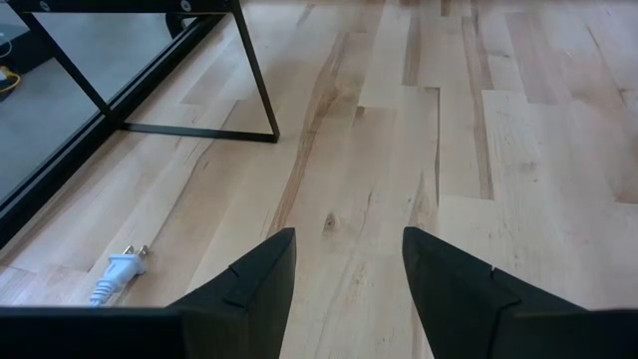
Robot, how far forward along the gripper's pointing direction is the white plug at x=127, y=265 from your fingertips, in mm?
102 mm.
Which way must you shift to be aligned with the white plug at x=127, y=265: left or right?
Left.
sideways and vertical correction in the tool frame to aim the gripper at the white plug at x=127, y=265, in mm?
Left by 153 mm, then down by 81 mm.
